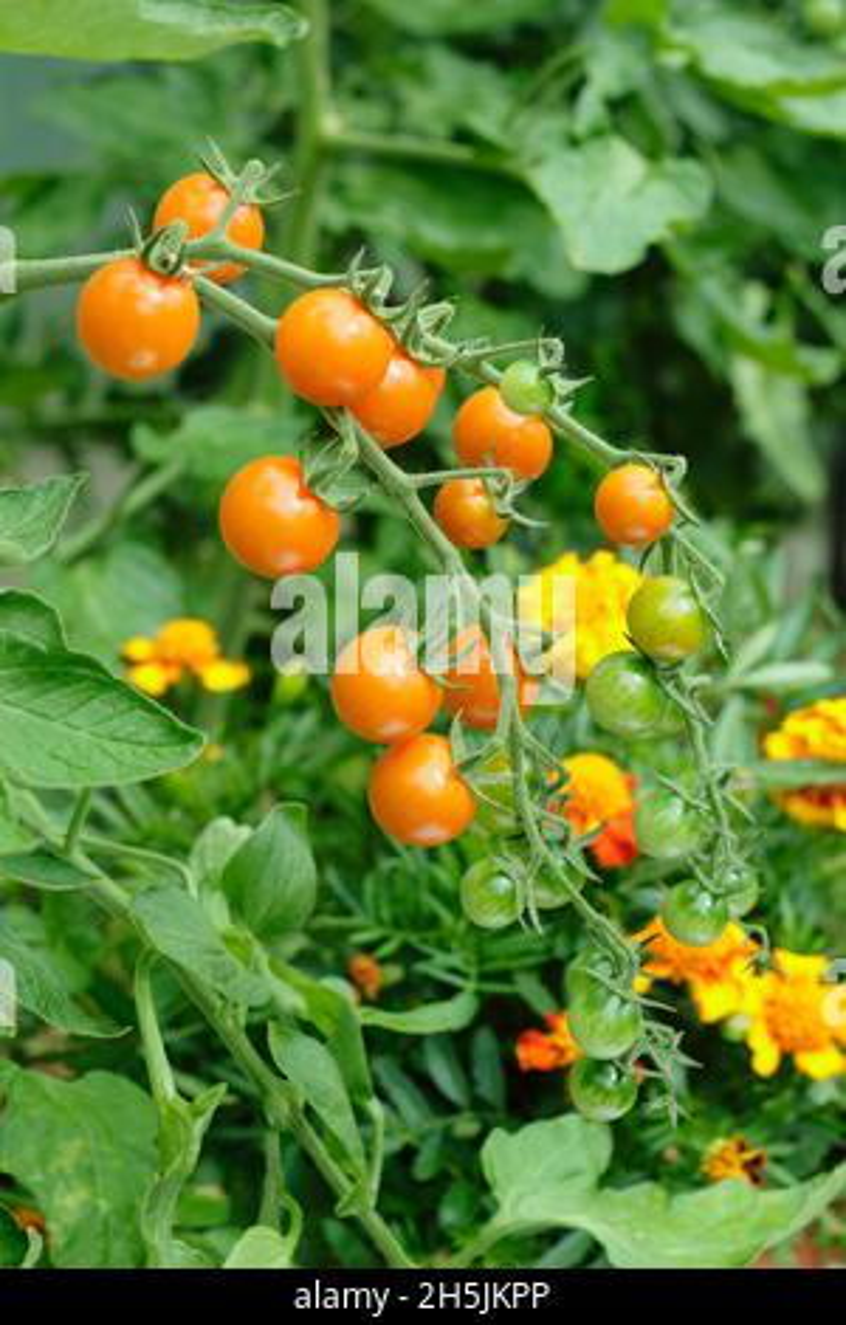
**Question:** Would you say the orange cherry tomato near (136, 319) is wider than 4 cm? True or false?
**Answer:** False.

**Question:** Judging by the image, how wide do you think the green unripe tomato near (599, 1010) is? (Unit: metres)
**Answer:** 0.014 m.

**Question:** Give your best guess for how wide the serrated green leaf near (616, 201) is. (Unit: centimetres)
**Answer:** 4.7 cm.

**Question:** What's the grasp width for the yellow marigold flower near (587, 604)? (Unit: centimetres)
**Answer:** 3.4 cm.

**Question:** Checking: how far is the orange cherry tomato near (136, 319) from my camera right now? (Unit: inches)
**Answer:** 24.5 in.

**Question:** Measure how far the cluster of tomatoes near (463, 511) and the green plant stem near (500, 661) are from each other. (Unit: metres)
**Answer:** 0.044 m.

